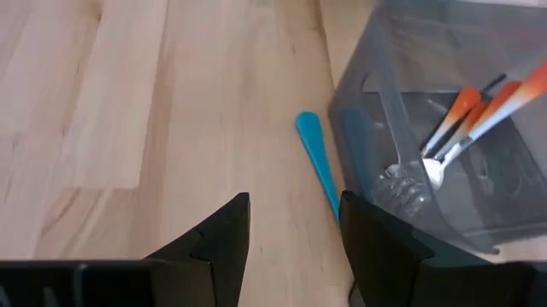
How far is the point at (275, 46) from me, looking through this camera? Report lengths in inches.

About 9.3 in.

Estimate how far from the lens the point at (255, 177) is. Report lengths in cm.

About 18.7 cm.

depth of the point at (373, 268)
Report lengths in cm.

About 8.0 cm.

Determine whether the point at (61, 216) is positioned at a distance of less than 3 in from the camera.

No.

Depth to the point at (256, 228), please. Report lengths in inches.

About 6.9 in.

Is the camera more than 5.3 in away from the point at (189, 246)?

No.

